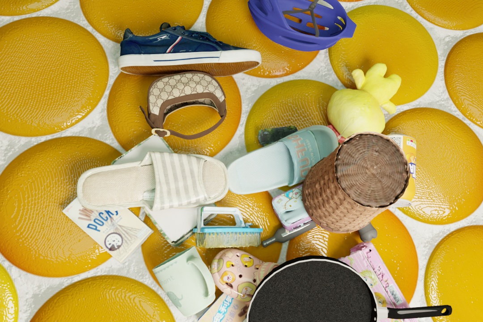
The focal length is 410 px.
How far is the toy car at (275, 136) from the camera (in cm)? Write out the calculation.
Edges: (258, 141), (296, 127)
Actual size parallel to the image plane ≈ 8.5 cm
Size in pixels = √((296 − 258)² + (141 − 127)²) = 40 px
Distance = focal length × actual size / size in pixels = 410 × 8.5 / 40 = 87.1 cm
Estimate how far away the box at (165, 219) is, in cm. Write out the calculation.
Edges: (136, 145), (184, 241)
Actual size parallel to the image plane ≈ 21.0 cm
Size in pixels = √((184 − 136)² + (241 − 145)²) = 107 px
Distance = focal length × actual size / size in pixels = 410 × 21.0 / 107 = 80.5 cm
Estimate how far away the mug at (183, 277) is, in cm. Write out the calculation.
Edges: (171, 256), (203, 309)
Actual size parallel to the image plane ≈ 10.9 cm
Size in pixels = √((203 − 171)² + (309 − 256)²) = 62 px
Distance = focal length × actual size / size in pixels = 410 × 10.9 / 62 = 72.1 cm
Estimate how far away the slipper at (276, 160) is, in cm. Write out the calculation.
Edges: (228, 187), (337, 138)
Actual size parallel to the image plane ≈ 23.8 cm
Size in pixels = √((337 − 228)² + (187 − 138)²) = 120 px
Distance = focal length × actual size / size in pixels = 410 × 23.8 / 120 = 81.3 cm
